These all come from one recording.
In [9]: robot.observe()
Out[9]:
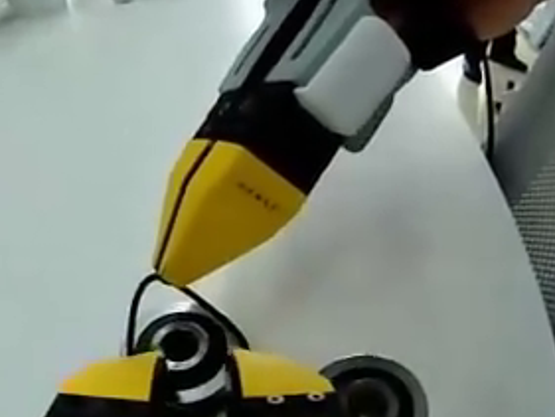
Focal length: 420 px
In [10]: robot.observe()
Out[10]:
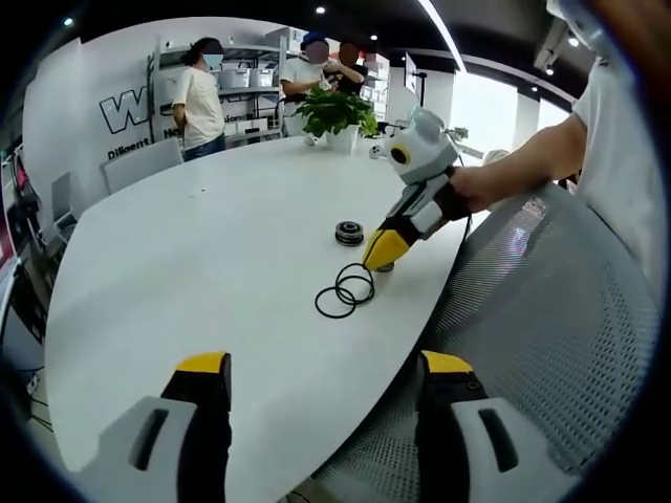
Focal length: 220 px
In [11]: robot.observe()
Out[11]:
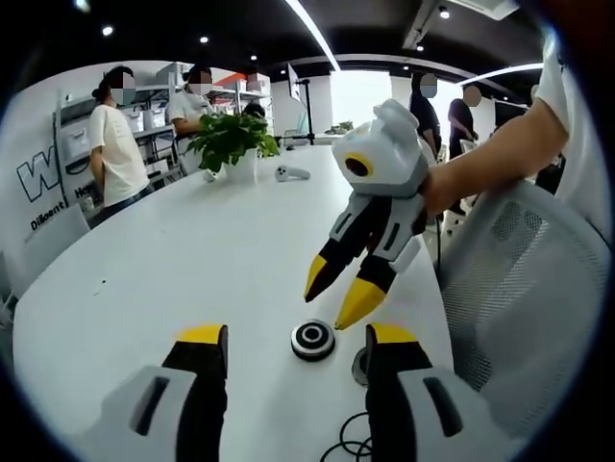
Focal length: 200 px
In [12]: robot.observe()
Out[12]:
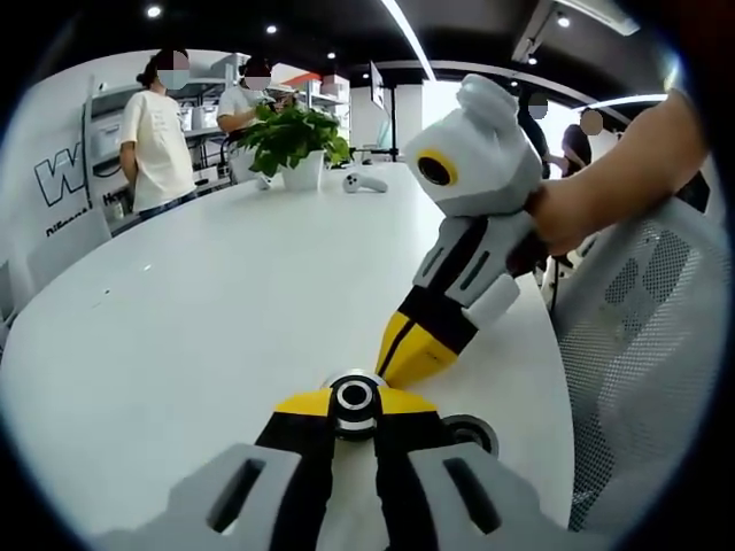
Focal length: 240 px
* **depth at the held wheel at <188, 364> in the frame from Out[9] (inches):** 4.8
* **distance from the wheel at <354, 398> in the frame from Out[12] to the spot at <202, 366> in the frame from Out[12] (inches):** 4.9
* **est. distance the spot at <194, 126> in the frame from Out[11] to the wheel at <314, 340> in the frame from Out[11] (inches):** 61.6
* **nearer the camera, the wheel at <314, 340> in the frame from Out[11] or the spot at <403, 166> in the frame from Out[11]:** spot at <403, 166> in the frame from Out[11]
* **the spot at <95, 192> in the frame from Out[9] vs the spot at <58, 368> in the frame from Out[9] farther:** spot at <95, 192> in the frame from Out[9]
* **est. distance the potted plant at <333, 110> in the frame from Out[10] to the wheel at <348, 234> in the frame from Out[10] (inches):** 28.8
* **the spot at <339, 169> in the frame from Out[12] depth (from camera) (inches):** 50.2
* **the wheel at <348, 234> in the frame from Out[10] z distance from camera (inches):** 12.4
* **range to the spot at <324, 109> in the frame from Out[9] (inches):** 4.2
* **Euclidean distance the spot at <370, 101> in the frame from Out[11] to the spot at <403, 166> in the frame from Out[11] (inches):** 227.6
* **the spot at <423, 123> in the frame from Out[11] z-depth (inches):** 61.2
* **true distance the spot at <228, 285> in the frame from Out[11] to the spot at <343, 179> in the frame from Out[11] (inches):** 22.2
